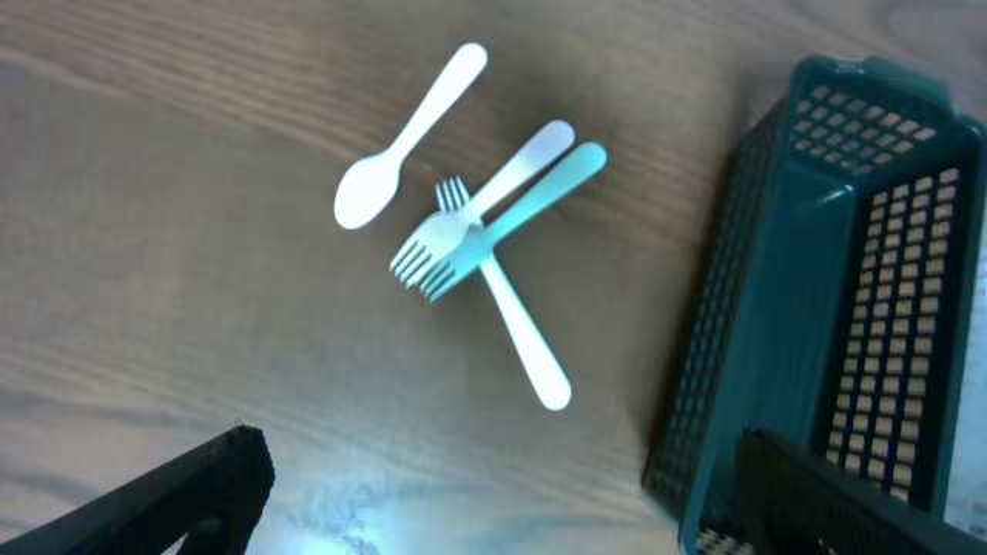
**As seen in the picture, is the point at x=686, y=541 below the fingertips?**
yes

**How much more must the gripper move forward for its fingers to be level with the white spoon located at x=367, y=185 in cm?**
24.8

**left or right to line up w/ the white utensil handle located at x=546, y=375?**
right

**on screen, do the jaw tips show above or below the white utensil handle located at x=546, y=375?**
below

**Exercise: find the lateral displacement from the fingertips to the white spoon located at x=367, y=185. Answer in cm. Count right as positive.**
-8.4

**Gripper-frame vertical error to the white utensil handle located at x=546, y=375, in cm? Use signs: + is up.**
-12.5

